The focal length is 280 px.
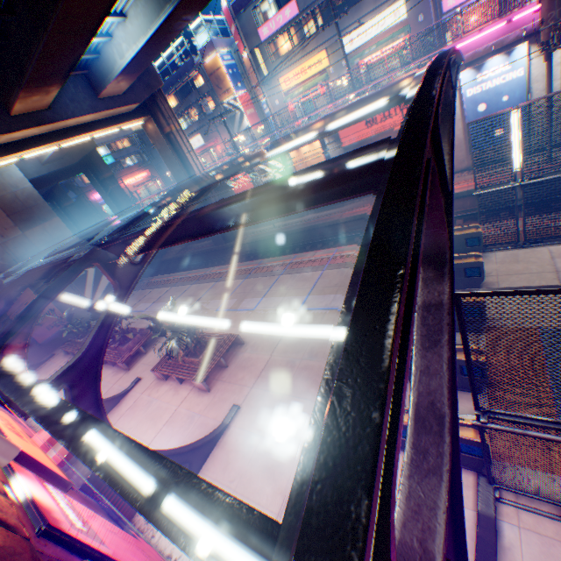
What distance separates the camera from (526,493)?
16.7 feet

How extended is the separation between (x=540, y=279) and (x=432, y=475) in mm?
10261

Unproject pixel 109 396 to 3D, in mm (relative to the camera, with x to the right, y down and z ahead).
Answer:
(-8653, 5865, 14164)

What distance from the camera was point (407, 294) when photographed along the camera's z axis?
146 cm

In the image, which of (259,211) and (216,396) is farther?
(216,396)

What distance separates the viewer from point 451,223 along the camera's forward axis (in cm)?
308

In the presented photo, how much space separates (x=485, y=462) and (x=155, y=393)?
12.2 metres

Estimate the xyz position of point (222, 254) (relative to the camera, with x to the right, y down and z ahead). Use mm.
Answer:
(-6156, -2731, 29625)

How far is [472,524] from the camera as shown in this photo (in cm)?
518

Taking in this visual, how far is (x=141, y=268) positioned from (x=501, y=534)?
30.8 feet

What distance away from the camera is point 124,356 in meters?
15.9

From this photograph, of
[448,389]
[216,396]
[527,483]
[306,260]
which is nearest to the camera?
[448,389]

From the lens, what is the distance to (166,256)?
36.2 m

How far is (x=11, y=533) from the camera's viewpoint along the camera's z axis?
113 inches

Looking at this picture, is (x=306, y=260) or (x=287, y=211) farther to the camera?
(x=306, y=260)

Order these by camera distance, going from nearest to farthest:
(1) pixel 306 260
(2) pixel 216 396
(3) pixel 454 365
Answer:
(3) pixel 454 365 < (2) pixel 216 396 < (1) pixel 306 260

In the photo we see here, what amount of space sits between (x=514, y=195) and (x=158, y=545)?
15.2m

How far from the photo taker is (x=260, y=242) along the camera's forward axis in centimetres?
2620

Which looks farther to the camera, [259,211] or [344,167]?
[259,211]

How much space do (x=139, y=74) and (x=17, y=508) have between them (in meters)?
23.0

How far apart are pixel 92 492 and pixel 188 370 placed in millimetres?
5012

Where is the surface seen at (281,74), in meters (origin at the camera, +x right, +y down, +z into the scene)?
(0.14, -21.54, 29.27)

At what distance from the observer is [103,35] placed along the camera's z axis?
1541cm
